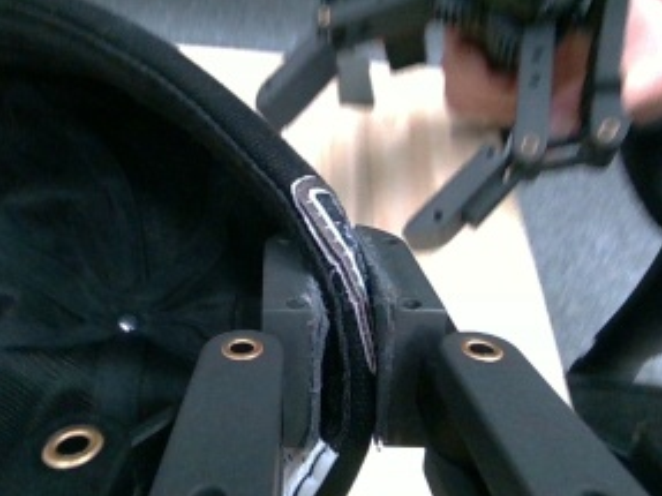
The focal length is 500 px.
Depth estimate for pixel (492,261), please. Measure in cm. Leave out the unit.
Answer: 24.9
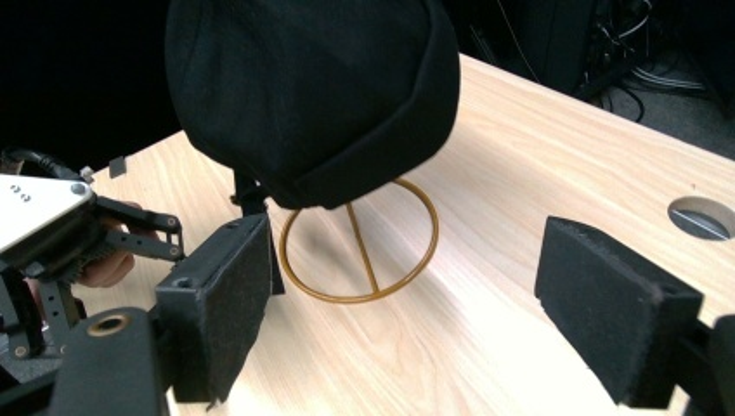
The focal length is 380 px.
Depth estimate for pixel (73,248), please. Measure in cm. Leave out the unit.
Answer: 24.5
